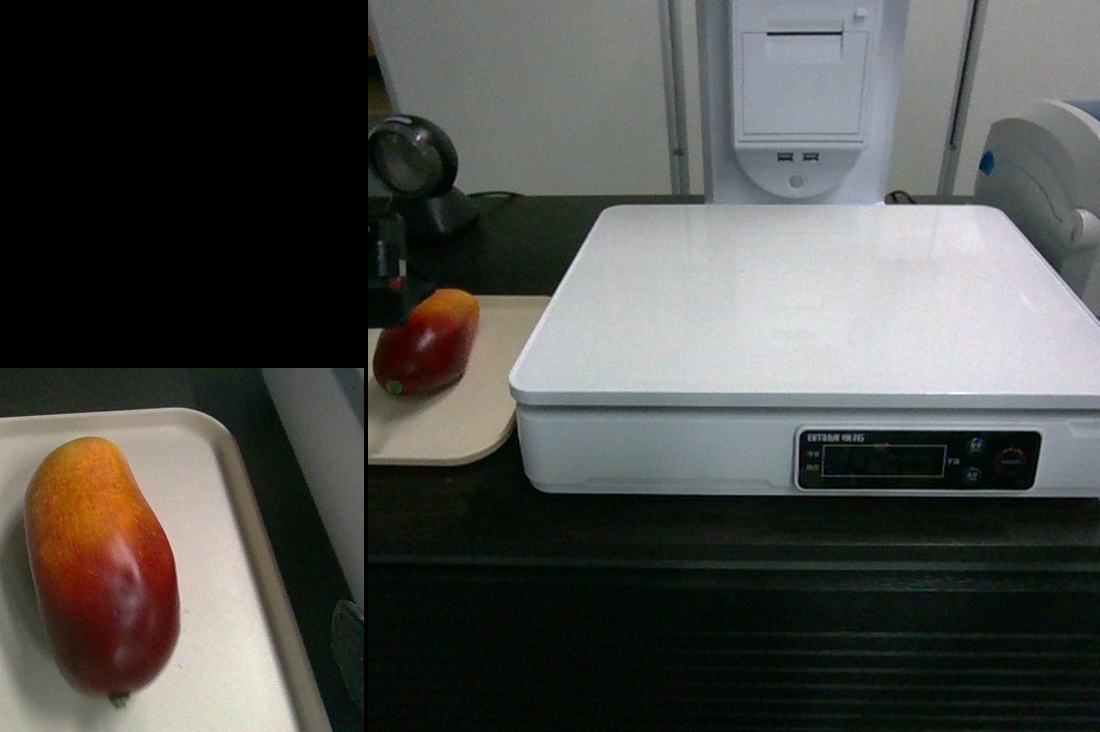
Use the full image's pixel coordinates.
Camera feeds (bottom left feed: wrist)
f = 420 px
I'd like to know the width of the dark red mango located at [101, 567].
A. 2.2 in
B. 3.5 in
A. 2.2 in
How far is the dark red mango located at [101, 567] from where the picture was taken?
A. 2.9 in
B. 27.1 in
C. 12.8 in
D. 6.0 in
D. 6.0 in
